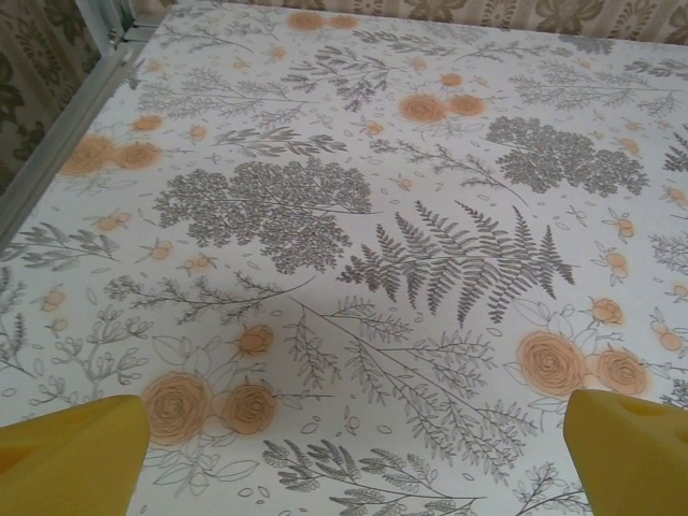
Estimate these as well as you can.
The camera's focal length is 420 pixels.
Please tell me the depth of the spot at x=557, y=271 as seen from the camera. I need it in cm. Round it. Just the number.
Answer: 28
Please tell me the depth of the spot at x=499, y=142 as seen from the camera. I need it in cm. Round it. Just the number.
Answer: 35
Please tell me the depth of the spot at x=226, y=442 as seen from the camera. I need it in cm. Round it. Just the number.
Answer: 22
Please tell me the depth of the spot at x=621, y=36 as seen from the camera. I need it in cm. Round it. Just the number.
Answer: 46
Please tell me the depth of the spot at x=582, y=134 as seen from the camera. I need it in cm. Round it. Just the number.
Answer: 36
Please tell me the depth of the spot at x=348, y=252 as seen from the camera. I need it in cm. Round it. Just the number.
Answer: 29
